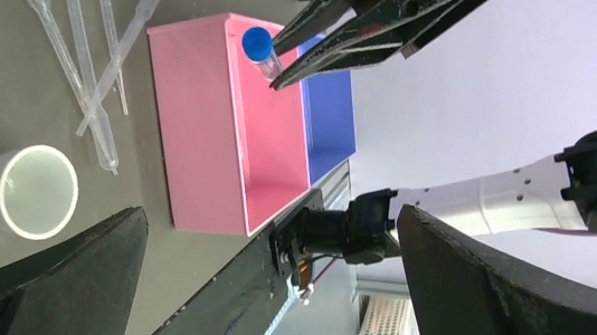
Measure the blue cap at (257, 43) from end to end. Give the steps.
Real size ≈ 1.4 cm
Endpoints: (257, 27), (257, 61)
Size in pixels = 61 - 27 = 34 px
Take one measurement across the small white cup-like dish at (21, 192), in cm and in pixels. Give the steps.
Real size ≈ 4.2 cm
Endpoints: (9, 231), (38, 145)
Size in pixels = sqrt((38 - 9)^2 + (231 - 145)^2) = 91 px
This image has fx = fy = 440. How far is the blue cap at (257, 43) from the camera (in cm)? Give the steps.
Distance = focal length * real size / size in pixels = 440 * 1.4 / 34 = 18.1 cm
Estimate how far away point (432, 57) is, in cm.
79.4
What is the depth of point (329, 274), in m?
0.773
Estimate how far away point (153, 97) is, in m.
0.349
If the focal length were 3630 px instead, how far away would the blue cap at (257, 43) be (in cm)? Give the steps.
Distance = focal length * real size / size in pixels = 3630 * 1.4 / 34 = 149.5 cm
